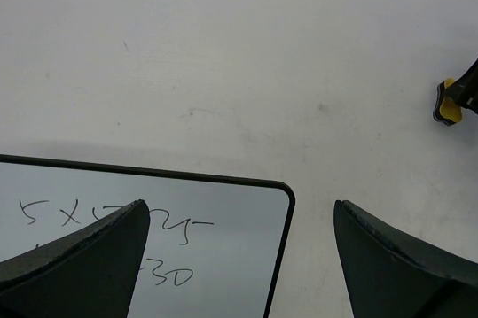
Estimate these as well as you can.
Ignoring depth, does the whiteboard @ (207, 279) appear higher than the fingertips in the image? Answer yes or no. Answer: No.
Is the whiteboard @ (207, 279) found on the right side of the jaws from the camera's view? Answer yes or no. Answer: no
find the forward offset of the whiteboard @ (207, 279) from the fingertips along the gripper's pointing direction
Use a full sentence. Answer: To be level with the whiteboard @ (207, 279), the gripper must still advance 2.2 in.
